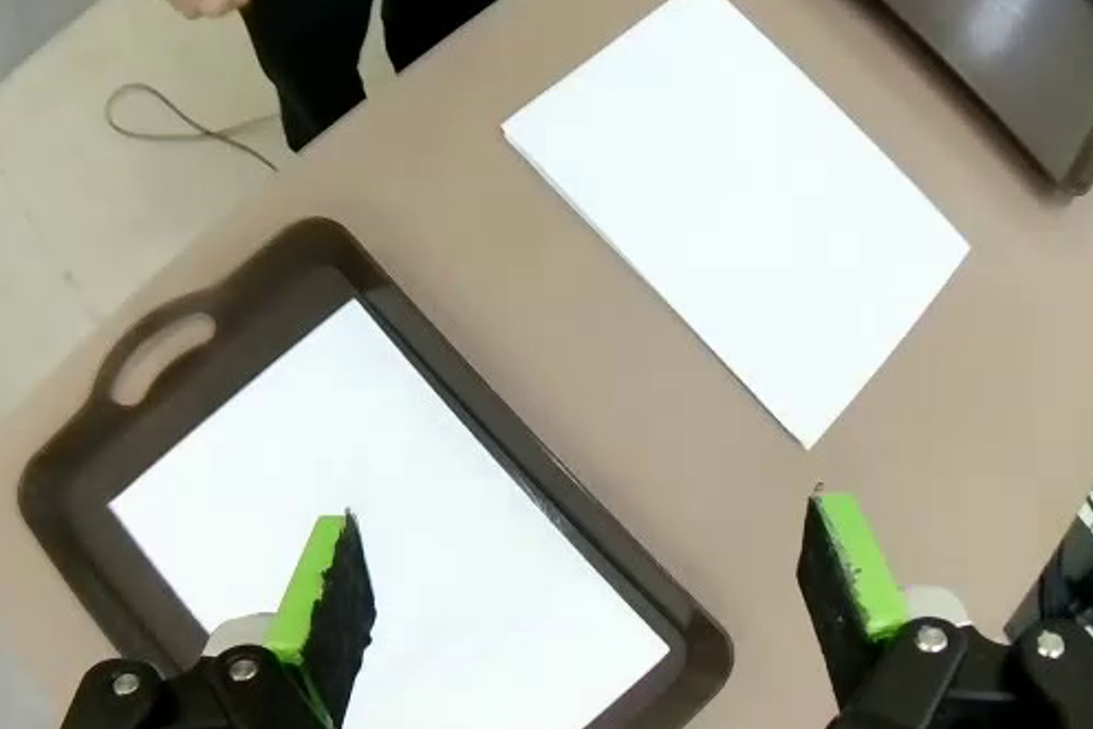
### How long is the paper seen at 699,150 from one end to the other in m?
About 0.299 meters, I think.

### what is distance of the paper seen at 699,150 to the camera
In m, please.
0.553 meters.

